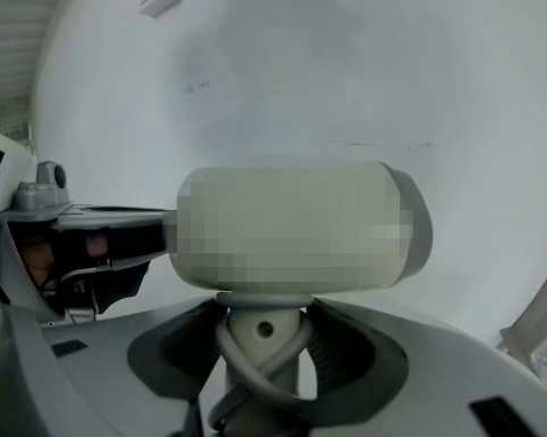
**Question:** what is distance of the spot at pixel (166, 152) to the camera
Tell me briefly.
**Answer:** The spot at pixel (166, 152) sits about 32.6 cm away.

**Question:** what is distance of the spot at pixel (226, 97) to the camera
Tell me briefly.
**Answer:** Maybe 23.8 cm.

**Question:** Say the depth of the spot at pixel (160, 156). Tell me briefly.
**Answer:** 33.7 cm or so.

**Question:** For the spot at pixel (394, 124) and the spot at pixel (300, 223), which is farther from the camera? Tell me briefly.
**Answer:** It would be the spot at pixel (394, 124).

**Question:** How far is the spot at pixel (290, 142) from me, looking through this camera? Tell me briefly.
**Answer:** I'd estimate 24.1 cm.

